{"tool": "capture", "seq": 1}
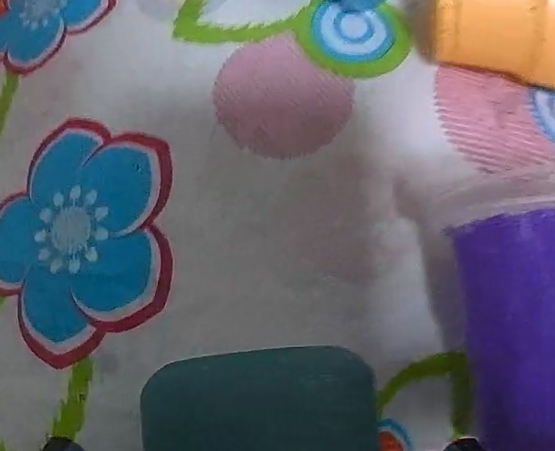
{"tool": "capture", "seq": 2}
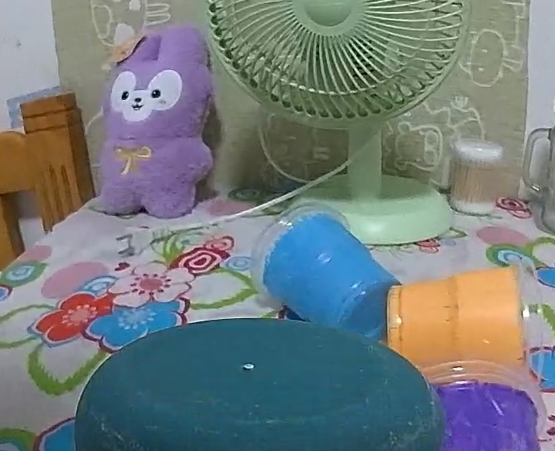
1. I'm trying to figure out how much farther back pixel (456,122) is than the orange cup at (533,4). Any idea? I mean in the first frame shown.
I'd say 42 mm.
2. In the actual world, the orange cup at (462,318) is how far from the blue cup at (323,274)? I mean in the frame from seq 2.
Around 89 mm.
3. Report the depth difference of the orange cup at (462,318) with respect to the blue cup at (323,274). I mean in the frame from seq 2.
Depth difference is -58 mm.
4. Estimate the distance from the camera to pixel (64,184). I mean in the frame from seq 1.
Around 184 mm.
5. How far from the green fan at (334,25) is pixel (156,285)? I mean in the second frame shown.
approx 249 mm
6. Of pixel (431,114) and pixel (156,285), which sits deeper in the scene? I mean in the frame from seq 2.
I think pixel (431,114).
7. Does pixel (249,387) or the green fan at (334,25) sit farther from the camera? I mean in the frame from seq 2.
That's the green fan at (334,25).
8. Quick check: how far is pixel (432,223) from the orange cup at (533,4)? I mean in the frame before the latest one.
They're about 88 mm apart.
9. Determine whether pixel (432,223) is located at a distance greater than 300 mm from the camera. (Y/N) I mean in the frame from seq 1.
N
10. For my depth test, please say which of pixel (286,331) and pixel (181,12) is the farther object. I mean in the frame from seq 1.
Pixel (181,12) is further.
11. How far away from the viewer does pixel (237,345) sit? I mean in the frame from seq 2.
Pixel (237,345) sits about 89 mm away.
